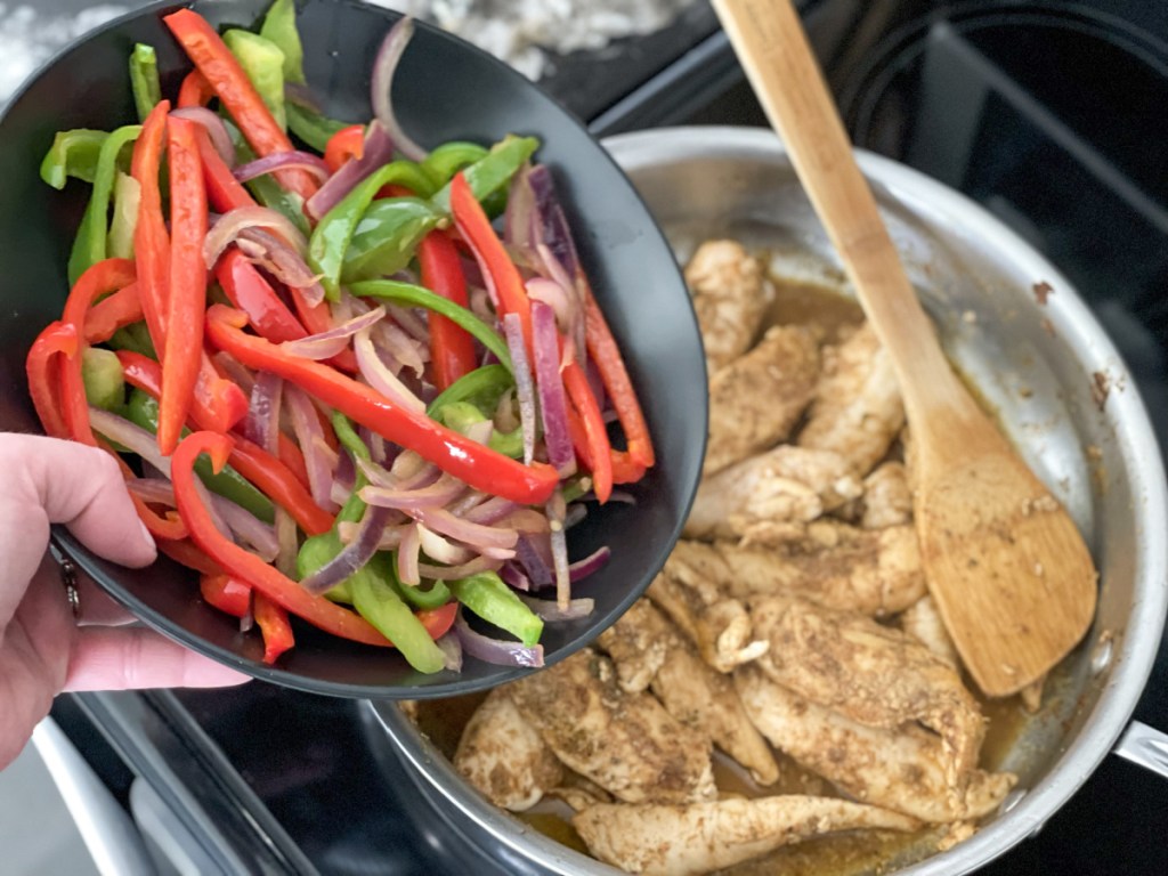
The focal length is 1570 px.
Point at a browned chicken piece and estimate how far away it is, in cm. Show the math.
Position in the image: (867, 755)
Endpoints: (738, 694), (995, 809)
Size in pixels = sqrt((995 - 738)^2 + (809 - 694)^2) = 282 px
Physical size ≈ 9.9 cm
Depth = focal length * physical size / size in pixels = 1570 * 9.9 / 282 = 55.1 cm
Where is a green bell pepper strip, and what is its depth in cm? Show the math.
Position in the image: (439, 308)
Endpoints: (354, 283), (509, 353)
Size in pixels = sqrt((509 - 354)^2 + (353 - 283)^2) = 170 px
Physical size ≈ 5.3 cm
Depth = focal length * physical size / size in pixels = 1570 * 5.3 / 170 = 48.9 cm
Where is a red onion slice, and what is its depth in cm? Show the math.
Position in the image: (550, 390)
Endpoints: (545, 281), (565, 477)
Size in pixels = sqrt((565 - 545)^2 + (477 - 281)^2) = 197 px
Physical size ≈ 6.1 cm
Depth = focal length * physical size / size in pixels = 1570 * 6.1 / 197 = 48.6 cm
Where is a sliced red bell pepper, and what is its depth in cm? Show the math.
Position in the image: (386, 418)
Endpoints: (207, 323), (546, 497)
Size in pixels = sqrt((546 - 207)^2 + (497 - 323)^2) = 381 px
Physical size ≈ 11.2 cm
Depth = focal length * physical size / size in pixels = 1570 * 11.2 / 381 = 46.2 cm
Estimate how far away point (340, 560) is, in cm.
44.8
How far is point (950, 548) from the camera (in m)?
0.57
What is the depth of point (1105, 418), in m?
0.59
